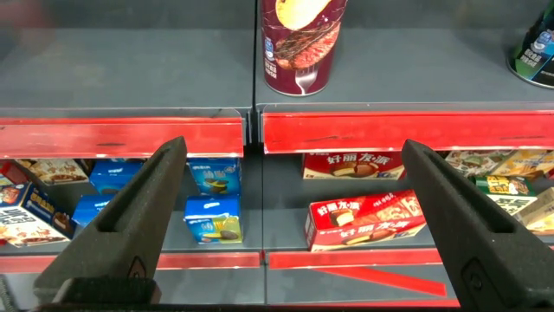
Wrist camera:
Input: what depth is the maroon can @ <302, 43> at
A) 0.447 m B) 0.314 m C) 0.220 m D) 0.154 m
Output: C)
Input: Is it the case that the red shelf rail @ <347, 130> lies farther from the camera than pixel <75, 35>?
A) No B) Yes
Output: A)
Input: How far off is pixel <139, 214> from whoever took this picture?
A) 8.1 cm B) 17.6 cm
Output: A)
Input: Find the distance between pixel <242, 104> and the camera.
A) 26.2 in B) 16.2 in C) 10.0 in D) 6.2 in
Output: C)
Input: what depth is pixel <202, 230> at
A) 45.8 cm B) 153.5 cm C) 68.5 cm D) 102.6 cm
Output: A)
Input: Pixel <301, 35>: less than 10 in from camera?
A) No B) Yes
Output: B)
